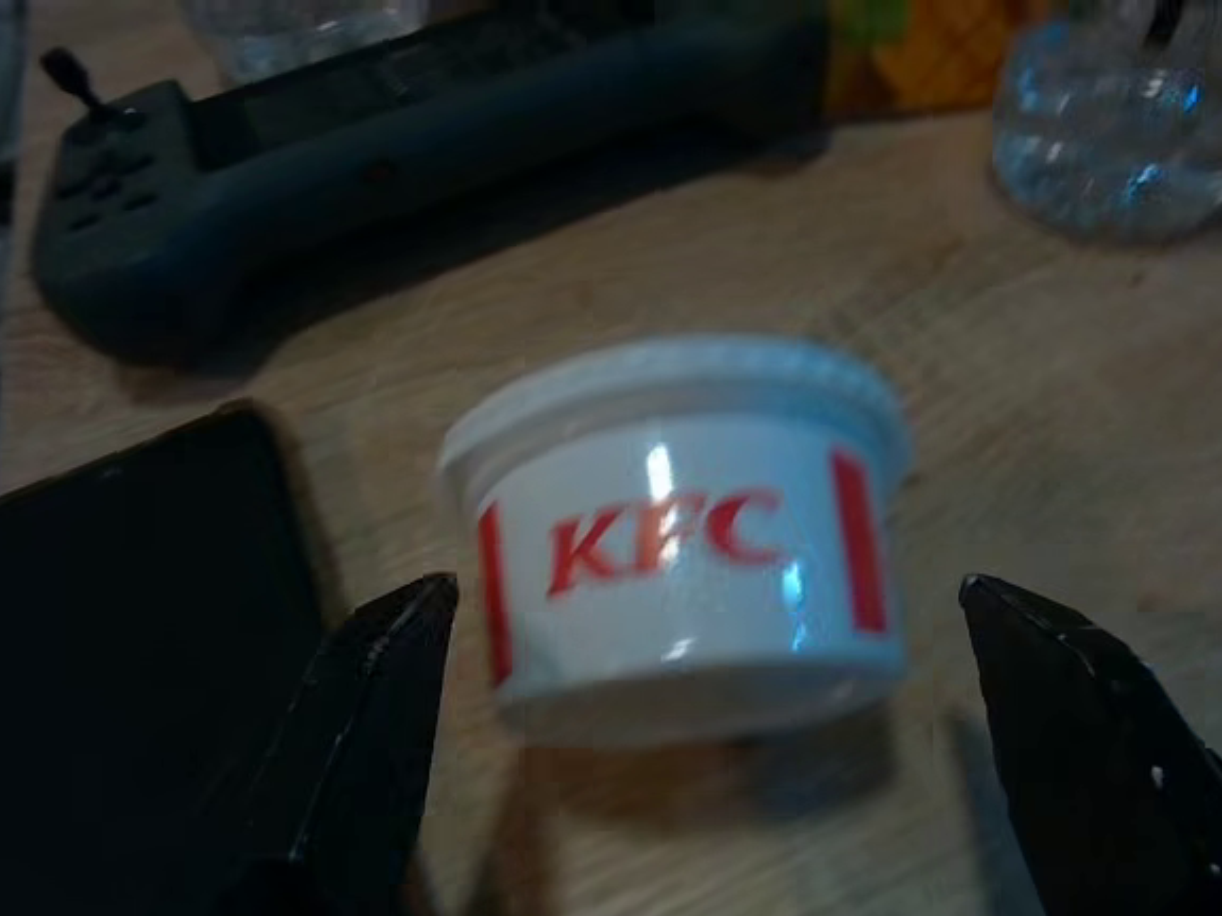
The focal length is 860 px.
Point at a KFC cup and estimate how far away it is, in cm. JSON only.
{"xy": [676, 498], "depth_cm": 9.9}
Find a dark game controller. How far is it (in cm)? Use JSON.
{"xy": [181, 200], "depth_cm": 18.1}
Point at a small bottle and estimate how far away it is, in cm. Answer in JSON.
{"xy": [1140, 107], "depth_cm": 18.7}
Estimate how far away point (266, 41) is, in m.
0.263
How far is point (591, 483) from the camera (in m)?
0.101
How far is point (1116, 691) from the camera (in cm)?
7.7
